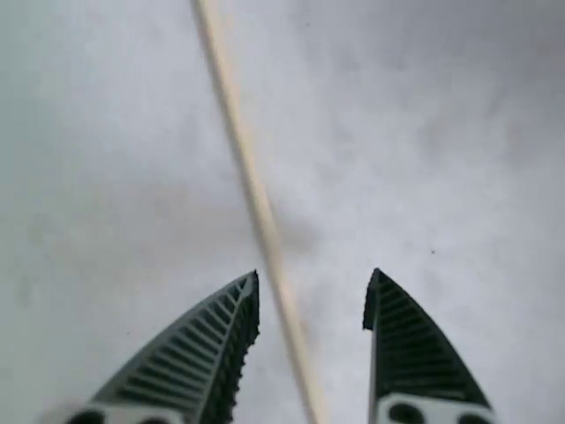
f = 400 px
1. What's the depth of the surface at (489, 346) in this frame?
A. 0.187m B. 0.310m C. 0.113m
A.
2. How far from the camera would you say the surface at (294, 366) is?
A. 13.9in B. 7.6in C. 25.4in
B.
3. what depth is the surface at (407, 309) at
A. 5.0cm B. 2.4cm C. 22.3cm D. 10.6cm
D.
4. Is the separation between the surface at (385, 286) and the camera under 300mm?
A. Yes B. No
A.
